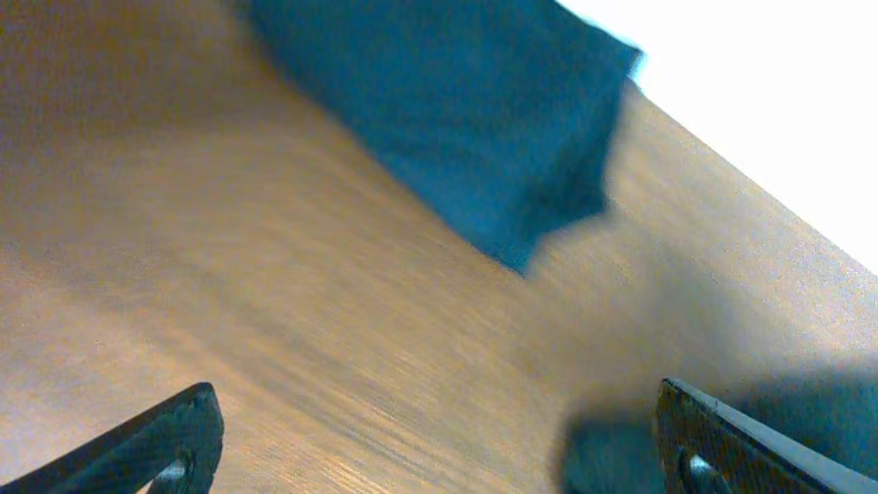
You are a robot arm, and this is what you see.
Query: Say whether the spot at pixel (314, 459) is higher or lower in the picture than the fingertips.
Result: In the picture, the spot at pixel (314, 459) appears lower than the fingertips.
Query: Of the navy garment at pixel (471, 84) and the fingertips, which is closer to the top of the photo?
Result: The navy garment at pixel (471, 84) is closer to the top edge than the fingertips.
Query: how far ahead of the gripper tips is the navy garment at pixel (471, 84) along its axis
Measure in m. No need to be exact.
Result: The fingertips would draw level with the navy garment at pixel (471, 84) after a forward move of 0.28 m.
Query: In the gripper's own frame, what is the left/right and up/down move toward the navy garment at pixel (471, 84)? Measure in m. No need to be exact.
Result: To line the gripper up with the navy garment at pixel (471, 84) in its own frame, it should move 0.02 m right and 0.04 m up.
